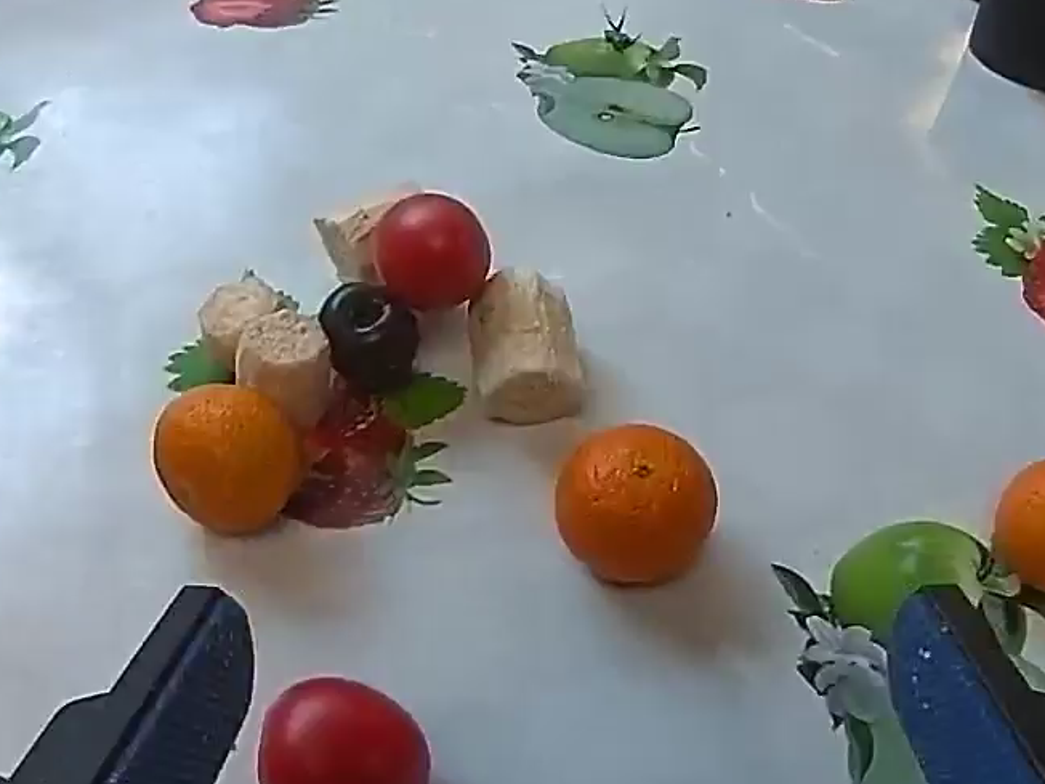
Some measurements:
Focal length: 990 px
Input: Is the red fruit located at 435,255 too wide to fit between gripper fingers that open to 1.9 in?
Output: nope
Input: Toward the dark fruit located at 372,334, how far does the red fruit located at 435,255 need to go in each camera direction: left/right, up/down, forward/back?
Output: left by 1 in / down by 1 in / back by 1 in
